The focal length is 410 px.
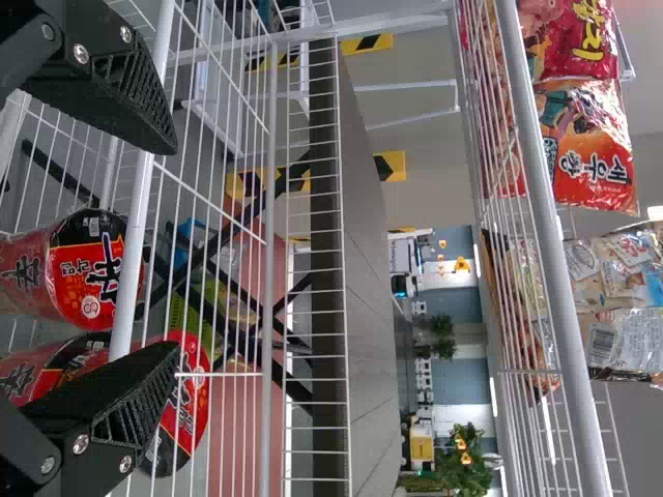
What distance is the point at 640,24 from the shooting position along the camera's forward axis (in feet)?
5.079

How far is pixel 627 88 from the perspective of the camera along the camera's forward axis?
149.0 cm

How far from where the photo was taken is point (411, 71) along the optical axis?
5.737ft

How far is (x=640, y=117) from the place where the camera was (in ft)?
4.746

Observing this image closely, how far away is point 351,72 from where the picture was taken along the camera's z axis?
182.7 cm

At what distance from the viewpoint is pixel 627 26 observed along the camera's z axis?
1560mm

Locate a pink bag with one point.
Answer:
(580,36)

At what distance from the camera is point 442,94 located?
1673 millimetres

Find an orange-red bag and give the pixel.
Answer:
(596, 155)

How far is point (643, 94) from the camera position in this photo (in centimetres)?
146.7
